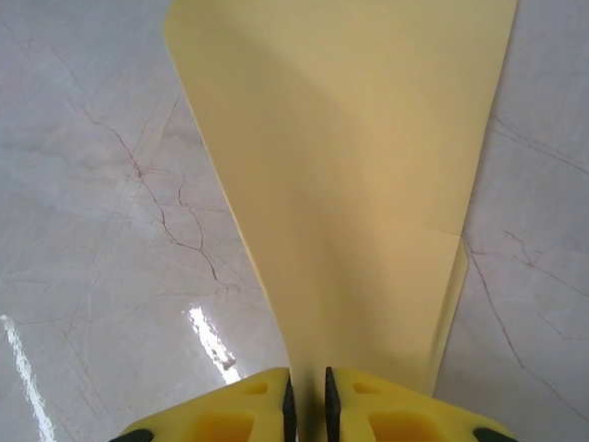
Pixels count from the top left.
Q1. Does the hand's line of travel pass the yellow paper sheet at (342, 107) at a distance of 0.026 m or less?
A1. no

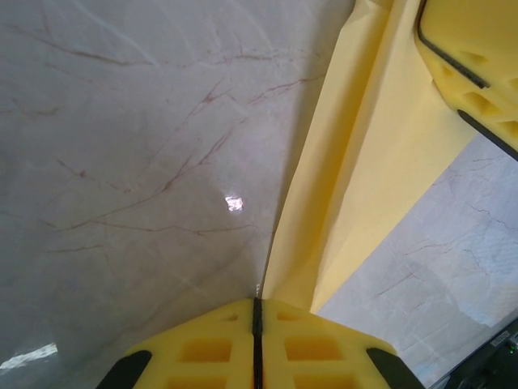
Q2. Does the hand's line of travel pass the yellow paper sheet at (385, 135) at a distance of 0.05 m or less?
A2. no

